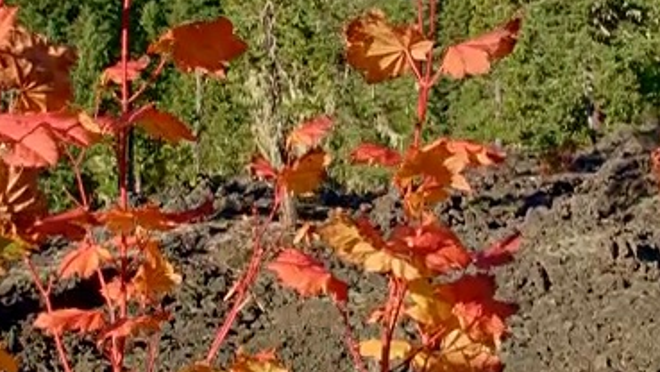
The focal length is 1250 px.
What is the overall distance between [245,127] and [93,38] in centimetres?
1391

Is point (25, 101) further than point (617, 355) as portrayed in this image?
No

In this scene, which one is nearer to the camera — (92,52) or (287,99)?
(287,99)

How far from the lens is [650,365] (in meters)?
6.80

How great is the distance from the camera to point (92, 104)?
6.23ft

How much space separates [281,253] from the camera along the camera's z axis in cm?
201

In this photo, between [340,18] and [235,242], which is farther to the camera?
[340,18]

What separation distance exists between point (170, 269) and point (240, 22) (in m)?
10.1

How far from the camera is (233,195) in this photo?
1285 cm

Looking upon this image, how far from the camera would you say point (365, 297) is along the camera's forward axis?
884 centimetres

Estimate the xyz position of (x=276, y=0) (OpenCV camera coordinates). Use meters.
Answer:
(-0.51, -1.76, 11.84)

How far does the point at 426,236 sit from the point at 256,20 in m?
10.4

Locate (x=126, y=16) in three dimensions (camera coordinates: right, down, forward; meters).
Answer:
(-0.25, -0.21, 1.55)

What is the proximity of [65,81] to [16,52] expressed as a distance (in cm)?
6

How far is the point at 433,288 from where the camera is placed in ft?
6.04

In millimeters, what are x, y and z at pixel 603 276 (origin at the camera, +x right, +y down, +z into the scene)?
(1832, 607, 8295)

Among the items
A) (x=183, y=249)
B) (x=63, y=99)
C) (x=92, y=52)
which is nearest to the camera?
(x=63, y=99)

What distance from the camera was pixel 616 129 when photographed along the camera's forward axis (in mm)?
19619

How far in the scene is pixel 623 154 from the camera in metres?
14.5

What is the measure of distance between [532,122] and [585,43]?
1.93 metres

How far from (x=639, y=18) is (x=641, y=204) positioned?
7.19 m

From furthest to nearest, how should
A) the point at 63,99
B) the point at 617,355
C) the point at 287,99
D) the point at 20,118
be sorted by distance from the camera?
the point at 287,99 → the point at 617,355 → the point at 63,99 → the point at 20,118

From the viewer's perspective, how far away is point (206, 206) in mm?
1893
